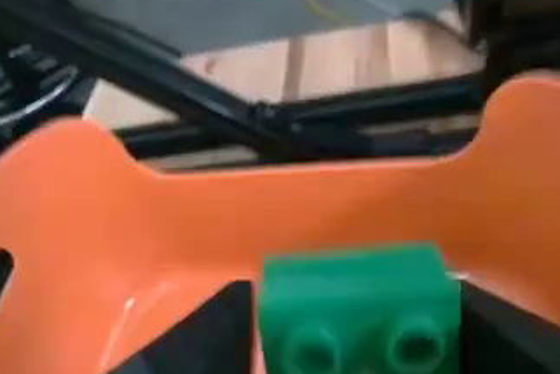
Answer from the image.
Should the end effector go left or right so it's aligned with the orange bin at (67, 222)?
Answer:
left
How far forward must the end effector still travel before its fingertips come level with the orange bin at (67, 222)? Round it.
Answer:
approximately 0.17 metres
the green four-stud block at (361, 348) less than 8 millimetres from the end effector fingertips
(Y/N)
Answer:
N
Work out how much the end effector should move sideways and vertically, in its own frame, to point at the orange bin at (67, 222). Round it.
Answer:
left by 0.13 metres, down by 0.05 metres
